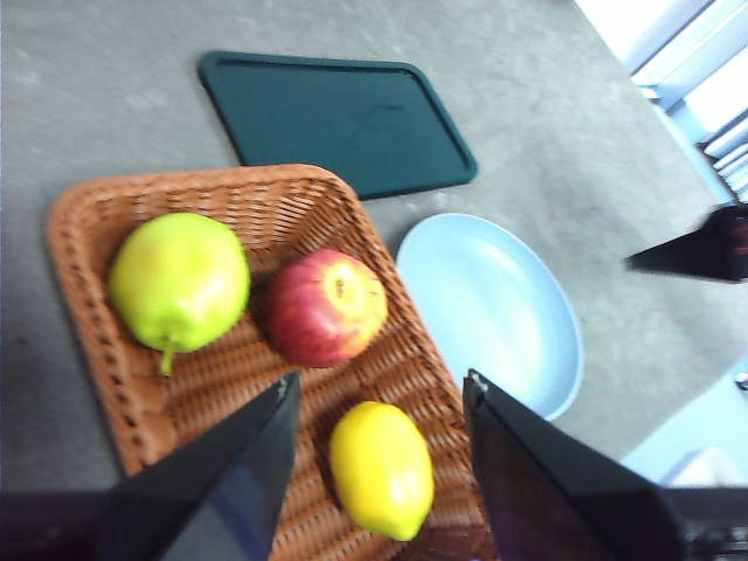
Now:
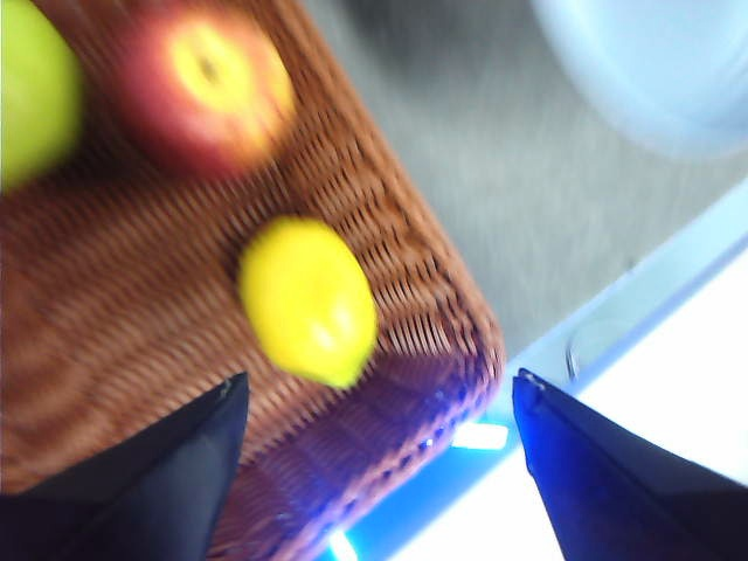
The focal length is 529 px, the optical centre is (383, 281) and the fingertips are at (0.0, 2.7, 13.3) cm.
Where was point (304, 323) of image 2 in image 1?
[386, 476]
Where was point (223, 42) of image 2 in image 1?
[354, 272]
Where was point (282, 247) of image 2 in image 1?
[372, 418]
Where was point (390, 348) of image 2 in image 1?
[431, 521]
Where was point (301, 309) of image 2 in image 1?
[386, 465]
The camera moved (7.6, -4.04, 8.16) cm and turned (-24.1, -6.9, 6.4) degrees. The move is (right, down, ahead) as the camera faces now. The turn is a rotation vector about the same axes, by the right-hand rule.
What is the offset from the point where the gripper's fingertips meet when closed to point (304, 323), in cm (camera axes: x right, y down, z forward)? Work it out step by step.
Match in image 1: (386, 476)
Lens distortion: small
With the camera's turn undone = (386, 476) rotated by (24.1, 6.9, -6.4) degrees = (457, 241)
Parallax in x = 457 - 304 = 153 px
Pixels from centre = 457 - 383 = 74 px
Depth = (focal length * move right - pixels from centre * move ahead) / parallax = (529 * 7.6 - 74 * 8.16) / 153 = (4020.4 - 603.84) / 153 = 3416.56 / 153 = 22.3 cm
Right of the camera = (x - centre x) * depth / focal length = (304 - 383) * 22.3 / 529 = -3.3 cm
Down from the camera = (y - centre y) * depth / focal length = (323 - 281) * 22.3 / 529 = 1.8 cm
From the fingertips = (right, down, depth) - fingertips = (-3.3, 1.8, 22.3) - (0.0, 2.7, 13.3) = (-3.3, -0.9, 9.0) cm
Between the fingers? no
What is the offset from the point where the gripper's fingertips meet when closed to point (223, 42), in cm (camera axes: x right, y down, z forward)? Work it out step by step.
Match in image 1: (354, 272)
Lens distortion: small
With the camera's turn undone = (354, 272) rotated by (24.1, 6.9, -6.4) degrees = (405, 34)
Parallax in x = 405 - 223 = 182 px
Pixels from centre = 405 - 383 = 22 px
Depth = (focal length * move right - pixels from centre * move ahead) / parallax = (529 * 7.6 - 22 * 8.16) / 182 = (4020.4 - 179.52) / 182 = 3840.88 / 182 = 21.1 cm
Right of the camera = (x - centre x) * depth / focal length = (223 - 383) * 21.1 / 529 = -6.4 cm
Down from the camera = (y - centre y) * depth / focal length = (42 - 281) * 21.1 / 529 = -9.5 cm
From the fingertips = (right, down, depth) - fingertips = (-6.4, -9.5, 21.1) - (0.0, 2.7, 13.3) = (-6.4, -12.2, 7.8) cm
Between the fingers? no
